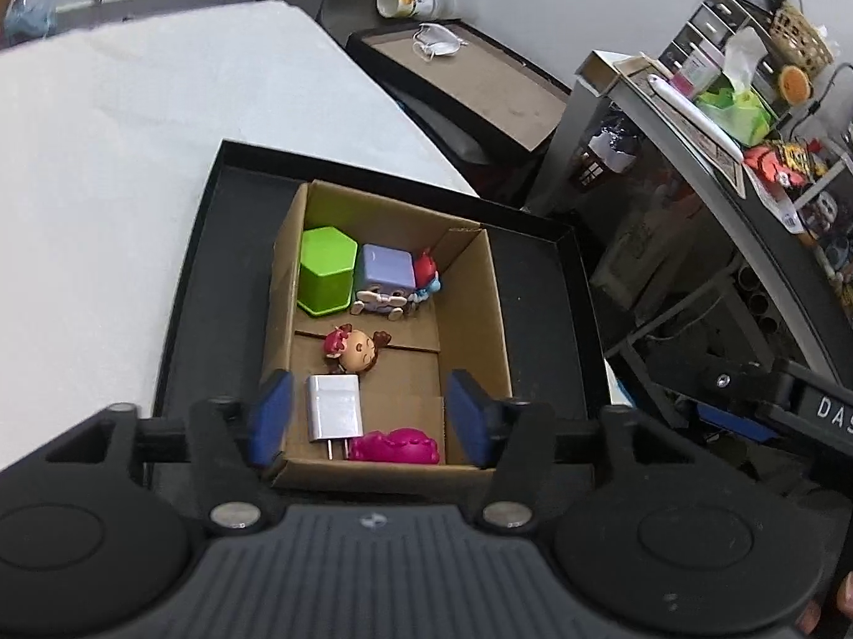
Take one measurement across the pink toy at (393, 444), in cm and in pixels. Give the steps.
Actual size ≈ 6.0 cm
Opposite edges: (349, 442), (436, 447)
Size in pixels = sqrt((436 - 349)^2 + (447 - 442)^2) = 87 px
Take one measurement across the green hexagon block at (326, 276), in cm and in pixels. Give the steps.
Actual size ≈ 6.8 cm
Opposite edges: (323, 315), (330, 226)
Size in pixels = sqrt((330 - 323)^2 + (315 - 226)^2) = 89 px
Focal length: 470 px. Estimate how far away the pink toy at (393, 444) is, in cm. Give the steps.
Distance from the camera = focal length * actual size / size in pixels = 470 * 6.0 / 87 = 32.4 cm
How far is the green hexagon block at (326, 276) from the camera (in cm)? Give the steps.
Distance from the camera = focal length * actual size / size in pixels = 470 * 6.8 / 89 = 35.9 cm
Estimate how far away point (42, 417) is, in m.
0.251
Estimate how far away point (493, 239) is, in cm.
49.5
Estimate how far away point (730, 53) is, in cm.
40.8
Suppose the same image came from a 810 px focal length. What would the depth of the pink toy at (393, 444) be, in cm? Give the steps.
Distance from the camera = focal length * actual size / size in pixels = 810 * 6.0 / 87 = 55.9 cm
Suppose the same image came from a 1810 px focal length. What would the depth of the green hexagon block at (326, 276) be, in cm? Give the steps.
Distance from the camera = focal length * actual size / size in pixels = 1810 * 6.8 / 89 = 138.3 cm
